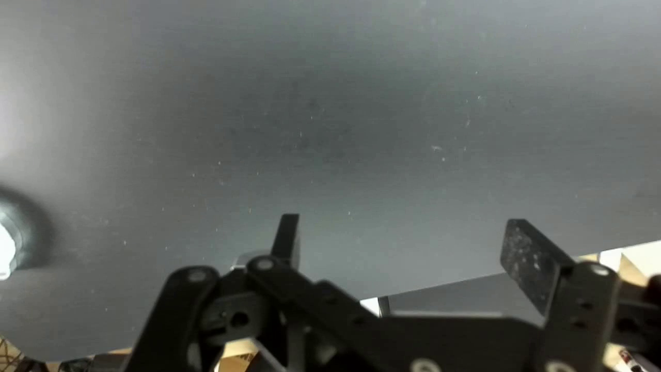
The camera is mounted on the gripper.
Input: Any idea how far the dark table at <330, 128> is from point <5, 195>? [mm] Leave out the unit.
Output: 503
Input: Point <128, 159> is how far from the camera? [mm] Leave out the unit.
Output: 552
Input: So how far away from us is point <297, 177> in this picture? [mm] Leave out the unit.
Output: 584
